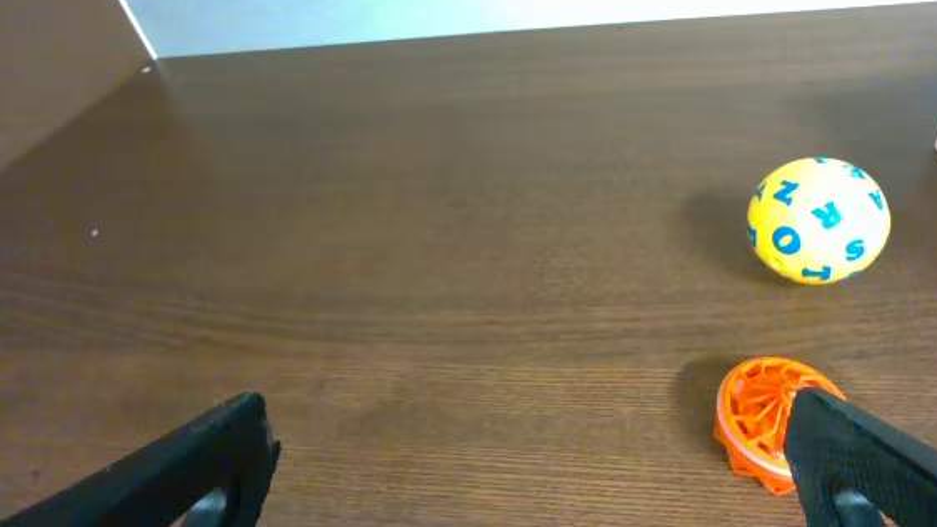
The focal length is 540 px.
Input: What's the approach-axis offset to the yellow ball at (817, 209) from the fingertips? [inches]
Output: ~6.4 inches.
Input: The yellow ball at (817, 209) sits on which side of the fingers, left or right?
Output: Right.
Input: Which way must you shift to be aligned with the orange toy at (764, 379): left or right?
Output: Right.
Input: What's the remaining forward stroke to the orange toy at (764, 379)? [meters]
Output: ~0.106 meters.
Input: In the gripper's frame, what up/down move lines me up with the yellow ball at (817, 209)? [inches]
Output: Down: 1.2 inches.
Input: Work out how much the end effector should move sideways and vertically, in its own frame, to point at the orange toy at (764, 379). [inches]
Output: Right: 3.8 inches / down: 3.3 inches.
